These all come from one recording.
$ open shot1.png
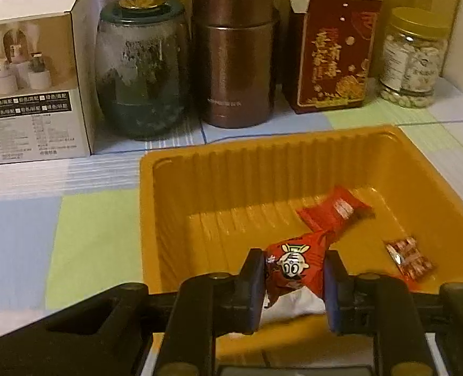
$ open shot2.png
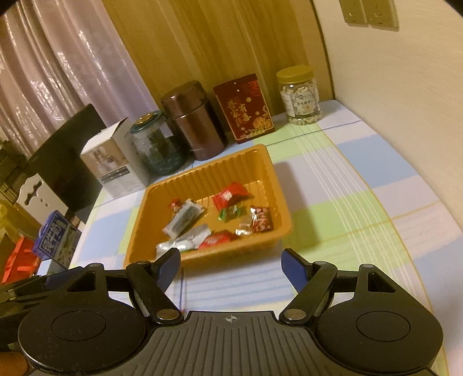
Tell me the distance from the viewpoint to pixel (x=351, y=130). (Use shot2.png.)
About 43.3cm
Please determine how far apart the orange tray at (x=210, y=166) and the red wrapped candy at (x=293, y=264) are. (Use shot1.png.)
About 24.5cm
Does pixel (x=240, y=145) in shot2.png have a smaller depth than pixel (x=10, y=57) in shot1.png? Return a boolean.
False
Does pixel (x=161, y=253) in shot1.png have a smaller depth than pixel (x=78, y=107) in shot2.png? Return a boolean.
True
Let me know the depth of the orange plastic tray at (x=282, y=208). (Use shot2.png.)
About 28.0cm
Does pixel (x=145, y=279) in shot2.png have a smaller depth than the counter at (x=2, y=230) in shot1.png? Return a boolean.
True
